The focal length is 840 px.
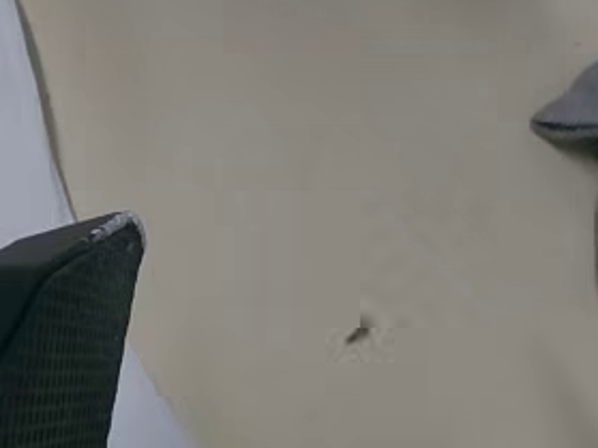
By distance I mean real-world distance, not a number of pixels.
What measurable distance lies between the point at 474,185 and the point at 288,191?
48mm

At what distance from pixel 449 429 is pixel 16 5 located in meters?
0.154

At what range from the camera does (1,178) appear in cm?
19.9

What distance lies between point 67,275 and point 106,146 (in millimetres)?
129

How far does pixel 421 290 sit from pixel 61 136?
9.5 centimetres

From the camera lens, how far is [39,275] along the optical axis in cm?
7.9

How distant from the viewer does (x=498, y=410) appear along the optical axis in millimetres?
187

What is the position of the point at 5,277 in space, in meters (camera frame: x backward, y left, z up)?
(-0.078, 0.026, -0.005)

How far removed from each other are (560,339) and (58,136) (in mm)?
130

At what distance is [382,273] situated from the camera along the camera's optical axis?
0.657ft

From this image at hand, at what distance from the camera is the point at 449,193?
21.3cm

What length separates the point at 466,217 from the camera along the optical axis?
0.690 ft

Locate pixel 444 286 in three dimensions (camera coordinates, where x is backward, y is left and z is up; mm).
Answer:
(-201, -35, -15)

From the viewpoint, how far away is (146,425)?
0.575ft

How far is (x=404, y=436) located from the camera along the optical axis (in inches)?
7.16

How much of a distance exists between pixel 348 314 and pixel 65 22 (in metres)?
0.108

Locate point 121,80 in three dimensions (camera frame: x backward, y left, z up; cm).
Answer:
(-21.7, 4.6, 3.7)

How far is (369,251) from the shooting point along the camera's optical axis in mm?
203
